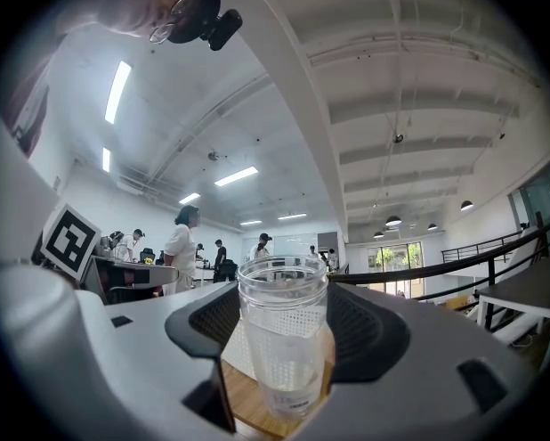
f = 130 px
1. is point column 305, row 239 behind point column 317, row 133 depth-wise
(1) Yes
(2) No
1
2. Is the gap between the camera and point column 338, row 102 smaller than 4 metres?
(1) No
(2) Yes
2
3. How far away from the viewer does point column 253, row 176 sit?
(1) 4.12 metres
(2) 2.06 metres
1
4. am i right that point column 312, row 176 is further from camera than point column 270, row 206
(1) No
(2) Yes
1
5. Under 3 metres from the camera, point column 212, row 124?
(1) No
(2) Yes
2
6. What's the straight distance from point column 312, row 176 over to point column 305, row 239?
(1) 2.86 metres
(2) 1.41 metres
1
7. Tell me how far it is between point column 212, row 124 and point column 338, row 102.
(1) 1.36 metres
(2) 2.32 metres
2
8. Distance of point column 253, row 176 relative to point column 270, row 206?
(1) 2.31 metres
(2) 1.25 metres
1
